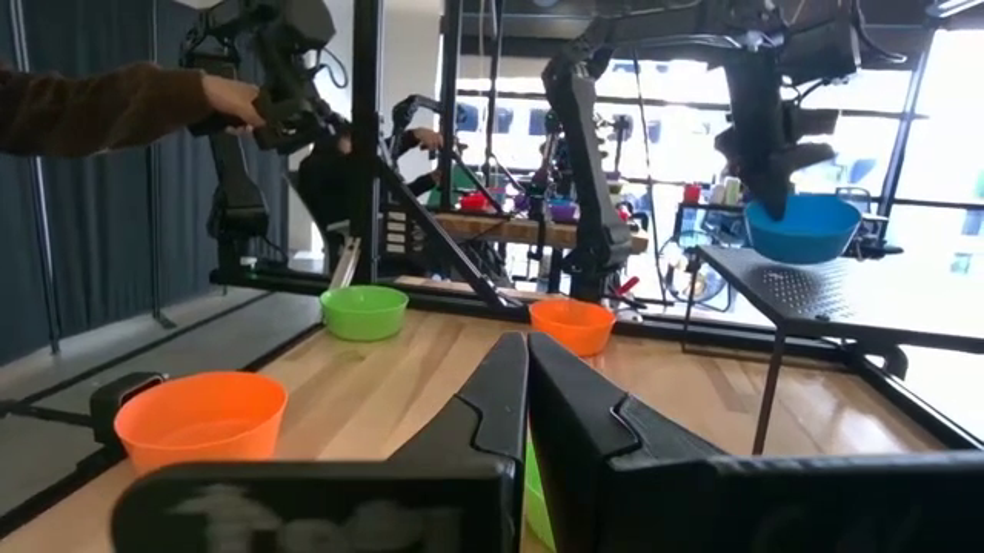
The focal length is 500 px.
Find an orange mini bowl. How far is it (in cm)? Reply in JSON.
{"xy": [589, 331], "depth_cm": 64.4}
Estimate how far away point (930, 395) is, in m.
0.573
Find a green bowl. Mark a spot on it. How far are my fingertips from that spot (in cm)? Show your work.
Where the fingertips would meet: at (538, 358), depth: about 10.9 cm
Green bowl: at (363, 309), depth: about 71.5 cm
Ahead = object depth - fingertip depth = 71.5 - 10.9 = 60.6 cm
Right of the fingertips: about -19.1 cm
Down from the fingertips: about 3.4 cm
Straight-line distance = sqrt(ahead^2 + right^2 + down^2) = sqrt(60.6^2 + (-19.1)^2 + 3.4^2) = 63.6 cm
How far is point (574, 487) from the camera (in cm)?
7.4
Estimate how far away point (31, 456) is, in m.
1.650
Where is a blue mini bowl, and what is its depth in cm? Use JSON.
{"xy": [804, 238], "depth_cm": 55.4}
